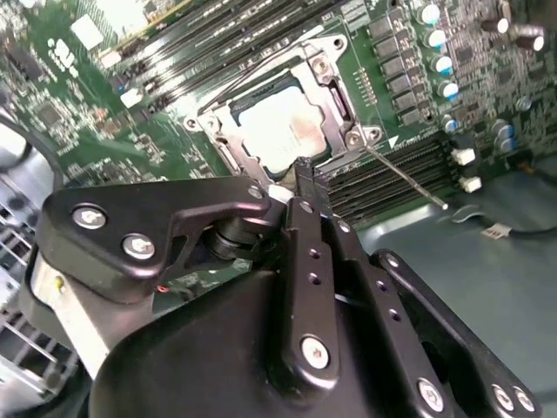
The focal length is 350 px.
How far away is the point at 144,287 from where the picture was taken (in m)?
0.07

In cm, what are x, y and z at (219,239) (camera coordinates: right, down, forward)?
(-1.8, 1.0, 10.8)

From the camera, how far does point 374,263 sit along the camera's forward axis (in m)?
0.11

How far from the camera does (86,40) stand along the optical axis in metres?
0.18

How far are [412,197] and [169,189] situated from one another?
7.06 inches

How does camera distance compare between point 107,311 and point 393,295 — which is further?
point 393,295

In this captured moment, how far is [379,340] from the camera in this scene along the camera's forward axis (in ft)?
0.25

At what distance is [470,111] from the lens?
197mm

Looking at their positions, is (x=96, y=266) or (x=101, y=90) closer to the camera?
(x=96, y=266)

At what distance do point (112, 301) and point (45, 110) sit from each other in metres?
0.19

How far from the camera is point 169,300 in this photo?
289 millimetres

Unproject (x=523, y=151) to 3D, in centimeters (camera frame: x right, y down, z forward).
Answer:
(15.1, -3.4, 21.0)

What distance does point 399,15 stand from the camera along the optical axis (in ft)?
0.56

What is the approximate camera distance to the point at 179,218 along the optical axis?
8.6cm

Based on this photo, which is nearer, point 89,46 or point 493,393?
point 493,393

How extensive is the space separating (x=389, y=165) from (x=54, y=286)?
0.18 metres

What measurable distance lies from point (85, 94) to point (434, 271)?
0.733 feet

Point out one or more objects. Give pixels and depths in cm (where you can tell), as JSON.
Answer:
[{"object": "cpu", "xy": [285, 131], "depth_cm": 19.9}, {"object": "thin wire retention lever", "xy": [406, 178]}]
